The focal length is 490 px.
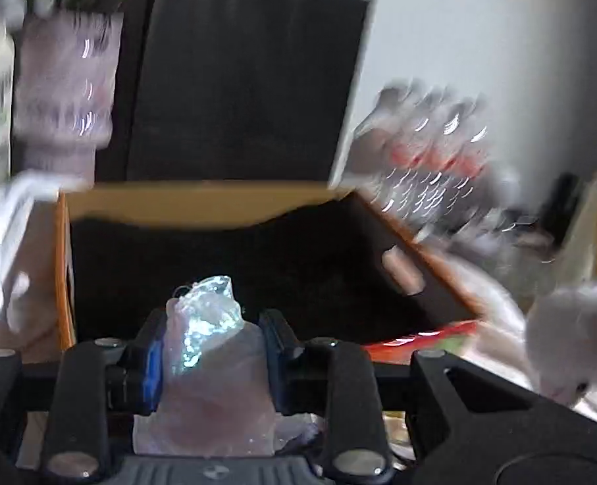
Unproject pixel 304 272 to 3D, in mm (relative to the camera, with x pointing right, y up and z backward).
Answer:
(6, -29, -484)

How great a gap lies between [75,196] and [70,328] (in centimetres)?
17.8

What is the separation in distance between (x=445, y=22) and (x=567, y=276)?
0.411 metres

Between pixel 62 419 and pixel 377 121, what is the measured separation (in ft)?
2.311

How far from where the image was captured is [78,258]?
15.93 inches

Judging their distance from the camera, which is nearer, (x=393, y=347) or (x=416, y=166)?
(x=393, y=347)

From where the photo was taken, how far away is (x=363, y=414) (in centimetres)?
7.6

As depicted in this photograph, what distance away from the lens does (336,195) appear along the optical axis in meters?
0.553

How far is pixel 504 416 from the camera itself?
0.073 meters

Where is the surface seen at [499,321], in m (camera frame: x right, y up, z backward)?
(0.210, -0.083, -0.476)

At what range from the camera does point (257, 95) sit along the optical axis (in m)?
0.549

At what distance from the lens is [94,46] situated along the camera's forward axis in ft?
1.511

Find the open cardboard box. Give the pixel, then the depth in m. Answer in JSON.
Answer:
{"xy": [196, 197], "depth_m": 0.477}

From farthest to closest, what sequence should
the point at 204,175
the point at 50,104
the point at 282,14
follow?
the point at 204,175, the point at 282,14, the point at 50,104

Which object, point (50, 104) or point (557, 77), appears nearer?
point (50, 104)

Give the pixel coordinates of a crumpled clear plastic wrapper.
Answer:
[207,353]

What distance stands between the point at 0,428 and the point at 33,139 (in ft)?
1.690

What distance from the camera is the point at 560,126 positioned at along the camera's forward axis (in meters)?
0.823

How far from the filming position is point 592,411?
0.395 m
